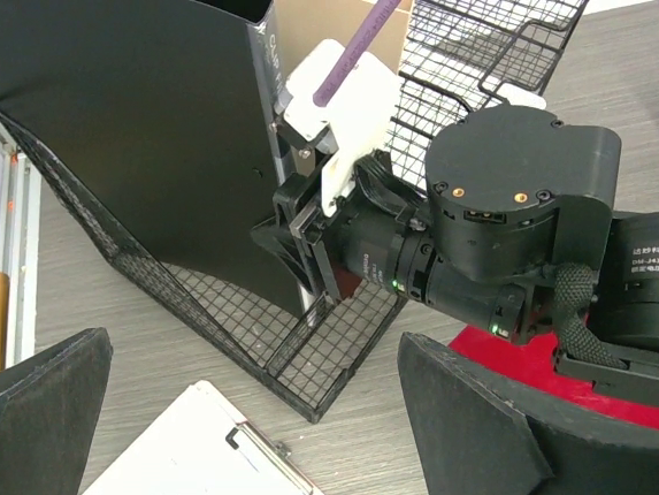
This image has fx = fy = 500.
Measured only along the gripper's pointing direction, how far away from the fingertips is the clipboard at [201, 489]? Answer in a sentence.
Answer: Along where the gripper points, the separation between its tips and the clipboard at [201, 489] is 6.4 centimeters.
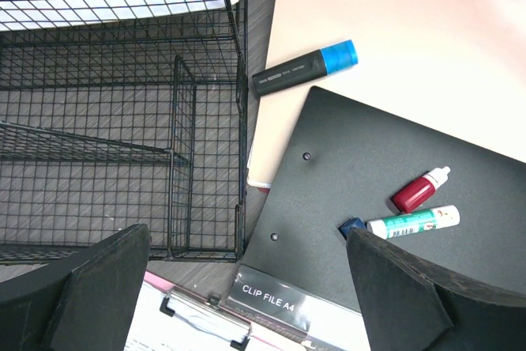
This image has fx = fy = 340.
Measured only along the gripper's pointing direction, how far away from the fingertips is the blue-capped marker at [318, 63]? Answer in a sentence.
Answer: Along where the gripper points, the separation between its tips and the blue-capped marker at [318, 63] is 23.2 centimeters.
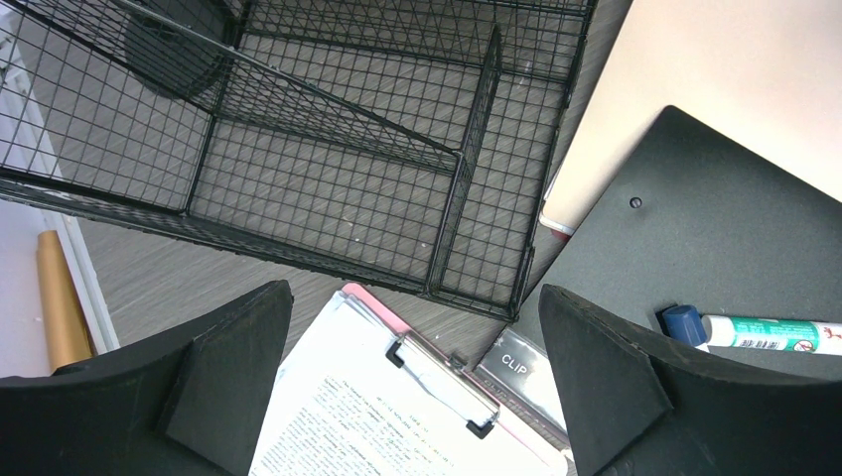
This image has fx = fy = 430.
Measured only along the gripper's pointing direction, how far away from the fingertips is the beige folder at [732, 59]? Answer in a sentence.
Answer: Along where the gripper points, the separation between its tips and the beige folder at [732, 59] is 21.0 centimeters.
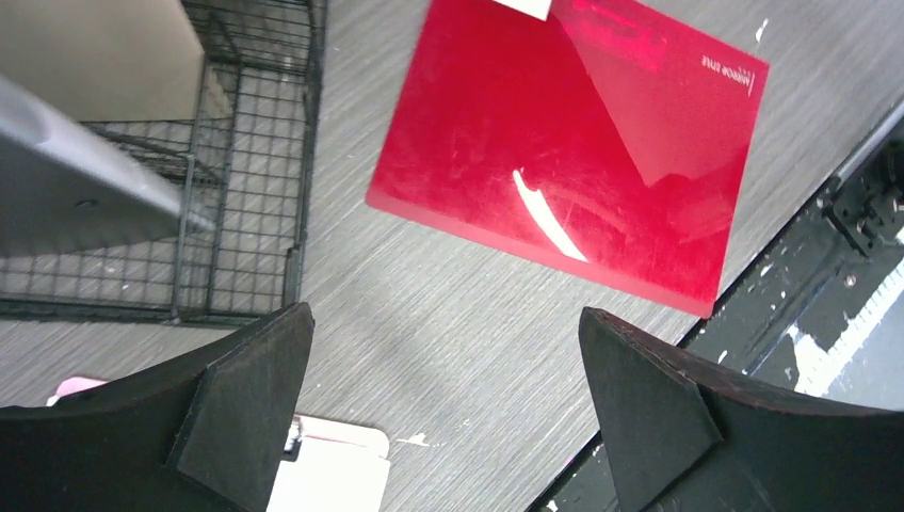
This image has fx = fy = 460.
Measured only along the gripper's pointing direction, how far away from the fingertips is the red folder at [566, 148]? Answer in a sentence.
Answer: Along where the gripper points, the separation between its tips and the red folder at [566, 148] is 23.6 centimeters.
